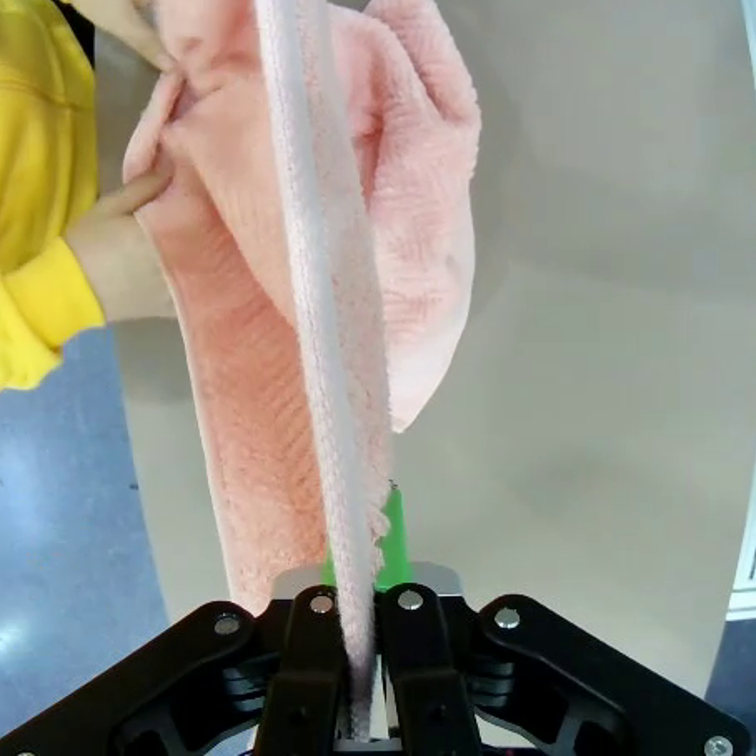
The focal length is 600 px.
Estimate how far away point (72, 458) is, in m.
1.71
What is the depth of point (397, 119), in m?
0.40
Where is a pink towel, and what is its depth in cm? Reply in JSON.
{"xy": [427, 102], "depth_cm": 39.0}
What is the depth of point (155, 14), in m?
0.38
